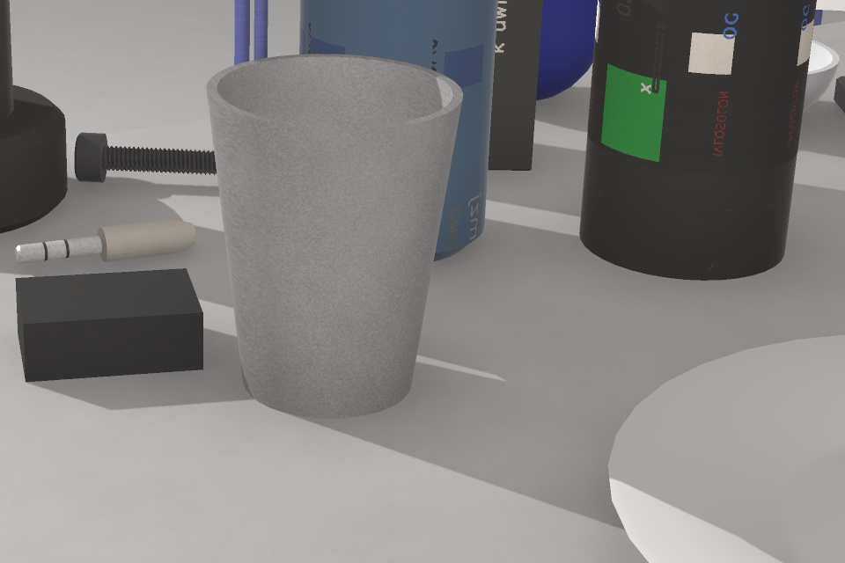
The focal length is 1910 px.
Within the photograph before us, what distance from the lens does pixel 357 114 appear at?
1.918 ft

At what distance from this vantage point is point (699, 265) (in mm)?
671

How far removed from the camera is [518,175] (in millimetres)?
768

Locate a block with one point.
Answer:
[108, 325]

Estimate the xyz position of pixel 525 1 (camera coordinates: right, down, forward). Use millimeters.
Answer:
(40, -110, 746)

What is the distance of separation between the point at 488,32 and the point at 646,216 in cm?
8.5

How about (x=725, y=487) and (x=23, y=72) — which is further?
(x=23, y=72)

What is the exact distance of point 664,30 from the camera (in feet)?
2.110

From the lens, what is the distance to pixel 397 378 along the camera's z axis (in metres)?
0.566

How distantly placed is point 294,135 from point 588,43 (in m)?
0.339

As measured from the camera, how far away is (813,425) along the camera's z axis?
55.4cm

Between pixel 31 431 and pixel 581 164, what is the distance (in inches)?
12.28

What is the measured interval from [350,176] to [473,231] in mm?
163

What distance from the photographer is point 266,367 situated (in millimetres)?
559

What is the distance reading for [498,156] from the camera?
77.0 cm

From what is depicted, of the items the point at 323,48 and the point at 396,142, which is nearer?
the point at 396,142

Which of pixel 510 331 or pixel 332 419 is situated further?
pixel 510 331

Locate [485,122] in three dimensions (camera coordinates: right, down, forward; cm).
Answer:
(2.2, -5.6, 67.0)
